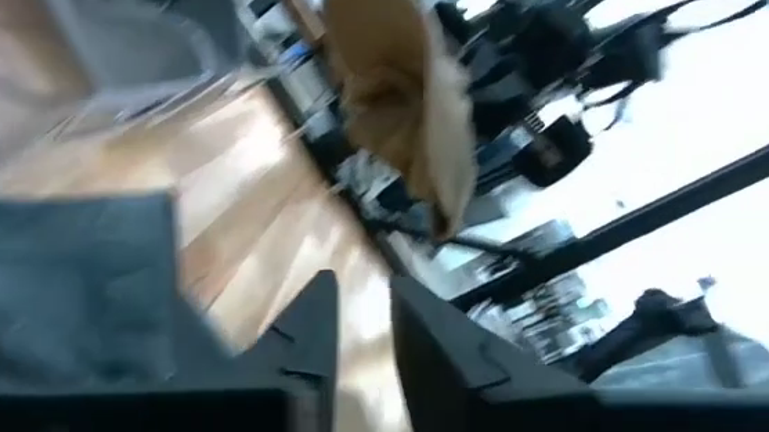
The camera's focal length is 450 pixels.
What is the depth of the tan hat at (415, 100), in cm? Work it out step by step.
Actual size ≈ 9.4 cm
Edges: (347, 118), (466, 88)
Size in pixels = √((466 - 347)² + (118 - 88)²) = 123 px
Distance = focal length · actual size / size in pixels = 450 · 9.4 / 123 = 34.4 cm
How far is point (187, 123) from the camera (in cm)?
40.6
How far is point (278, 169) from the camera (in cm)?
54.7
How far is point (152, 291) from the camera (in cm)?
21.0
